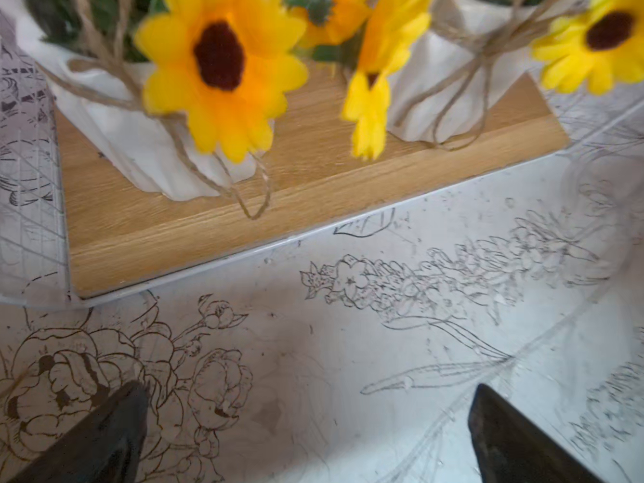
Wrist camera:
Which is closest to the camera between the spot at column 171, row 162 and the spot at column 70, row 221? The spot at column 171, row 162.
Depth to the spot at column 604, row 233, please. 0.208 metres.
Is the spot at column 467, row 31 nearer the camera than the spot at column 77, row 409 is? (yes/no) Yes.
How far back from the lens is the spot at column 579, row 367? 0.183 metres.
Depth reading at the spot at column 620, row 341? 0.190 metres.
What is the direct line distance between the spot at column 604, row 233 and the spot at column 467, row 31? 0.163 metres.
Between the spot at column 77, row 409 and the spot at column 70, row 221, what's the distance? 0.080 metres.
